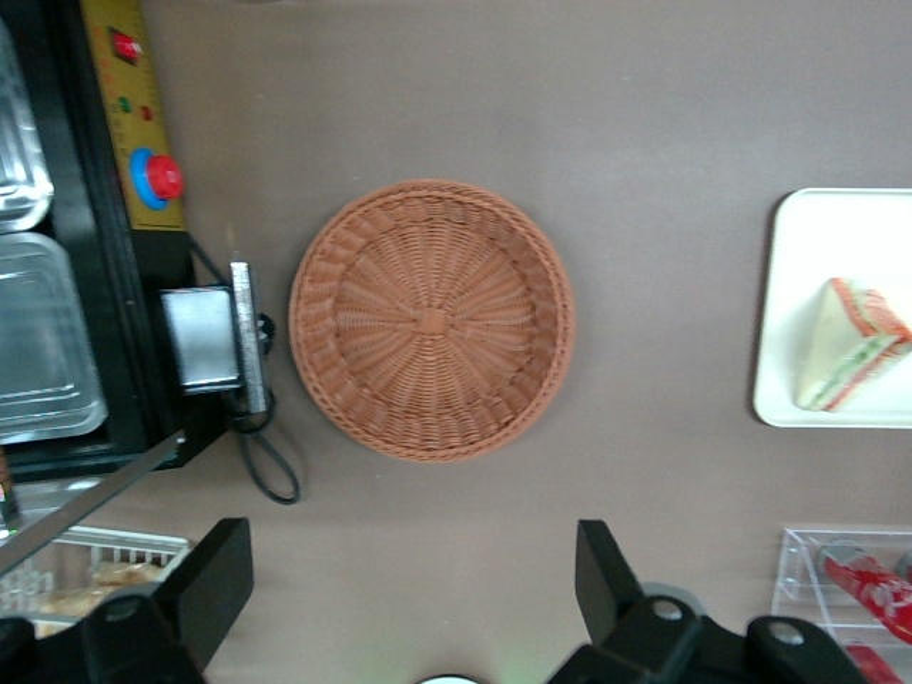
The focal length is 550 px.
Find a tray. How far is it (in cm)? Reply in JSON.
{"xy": [798, 285], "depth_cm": 60.6}
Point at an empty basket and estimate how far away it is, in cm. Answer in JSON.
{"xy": [432, 317], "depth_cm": 60.5}
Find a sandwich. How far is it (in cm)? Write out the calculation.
Position in the image: (850, 346)
Opposite edges: (843, 404), (874, 290)
Size in pixels = sqrt((874 - 843)**2 + (404 - 290)**2) = 118 px
True size ~ 12.7 cm
Depth = focal length * true size / size in pixels = 550 * 12.7 / 118 = 59.2 cm
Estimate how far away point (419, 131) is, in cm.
58.2
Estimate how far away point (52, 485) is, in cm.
54.3
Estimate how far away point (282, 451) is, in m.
0.66
